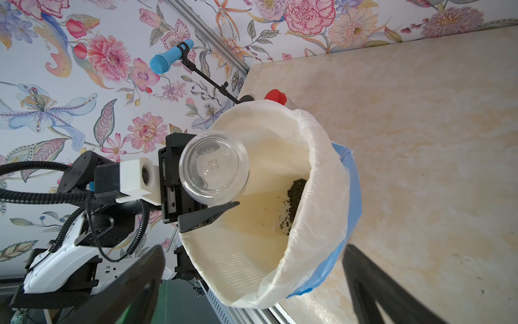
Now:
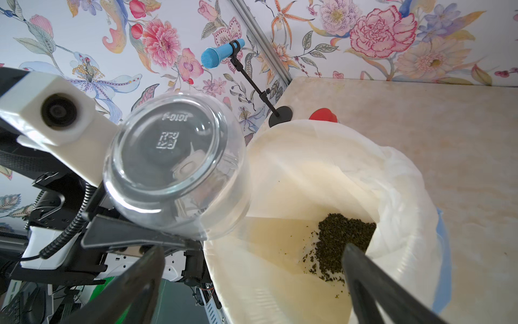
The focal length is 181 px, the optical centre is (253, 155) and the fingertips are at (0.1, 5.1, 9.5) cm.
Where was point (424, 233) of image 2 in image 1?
[320, 166]
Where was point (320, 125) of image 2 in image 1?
[254, 105]
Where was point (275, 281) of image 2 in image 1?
[250, 246]
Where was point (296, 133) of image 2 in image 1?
[239, 116]
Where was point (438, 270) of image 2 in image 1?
[348, 193]
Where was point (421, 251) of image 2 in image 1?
[318, 179]
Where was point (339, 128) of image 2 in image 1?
[266, 104]
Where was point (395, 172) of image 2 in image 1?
[301, 128]
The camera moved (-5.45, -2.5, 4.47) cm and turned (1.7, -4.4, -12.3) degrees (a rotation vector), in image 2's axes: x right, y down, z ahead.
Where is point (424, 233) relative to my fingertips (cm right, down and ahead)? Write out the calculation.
In image 1: (320, 166)
Lens distortion: small
Corrected for the turn = (320, 166) rotated by (-1.7, 4.4, 12.3) degrees = (332, 188)
Disparity in x = 332 - 424 = -92 px
Pixels from centre = 332 - 253 = 79 px
Depth = (focal length * move right - pixels from centre * move ahead) / disparity = (181 * (-5.45) - 79 * 4.47) / (-92) = (-986.45 - 353.13) / (-92) = -1339.58 / (-92) = 14.6 cm
Right of the camera ~ 13.9 cm
Down from the camera ~ 5.9 cm
From the fingertips = (right, down, depth) - fingertips = (13.9, 5.9, 14.6) - (0.1, 5.1, 9.5) = (13.8, 0.8, 5.1) cm
Would the fingertips close on that exact spot? no
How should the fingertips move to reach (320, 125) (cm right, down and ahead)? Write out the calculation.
In image 1: (254, 105)
Lens distortion: small
Corrected for the turn = (254, 105) rotated by (-1.7, 4.4, 12.3) degrees = (278, 113)
Disparity in x = 278 - 320 = -42 px
Pixels from centre = 278 - 253 = 25 px
Depth = (focal length * move right - pixels from centre * move ahead) / disparity = (181 * (-5.45) - 25 * 4.47) / (-42) = (-986.45 - 111.75) / (-42) = -1098.2 / (-42) = 26.1 cm
Right of the camera ~ 9.7 cm
Down from the camera ~ -4.0 cm
From the fingertips = (right, down, depth) - fingertips = (9.7, -4.0, 26.1) - (0.1, 5.1, 9.5) = (9.6, -9.1, 16.6) cm
Would the fingertips close on that exact spot? no
